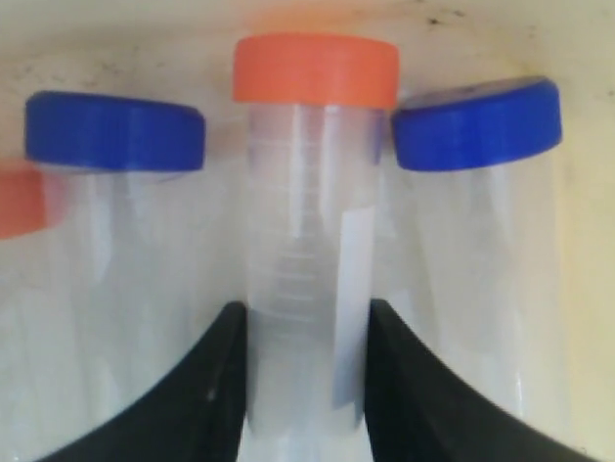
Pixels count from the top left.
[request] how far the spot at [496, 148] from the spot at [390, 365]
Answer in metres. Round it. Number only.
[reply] 0.05
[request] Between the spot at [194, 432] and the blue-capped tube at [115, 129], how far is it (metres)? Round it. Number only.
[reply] 0.06
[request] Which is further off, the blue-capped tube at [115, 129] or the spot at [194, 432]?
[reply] blue-capped tube at [115, 129]
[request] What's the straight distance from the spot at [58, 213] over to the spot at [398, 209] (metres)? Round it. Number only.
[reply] 0.08
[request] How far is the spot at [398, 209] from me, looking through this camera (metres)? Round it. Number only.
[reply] 0.12
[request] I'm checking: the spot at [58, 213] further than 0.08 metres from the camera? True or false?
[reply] True.
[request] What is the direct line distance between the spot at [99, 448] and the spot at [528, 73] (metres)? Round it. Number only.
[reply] 0.10
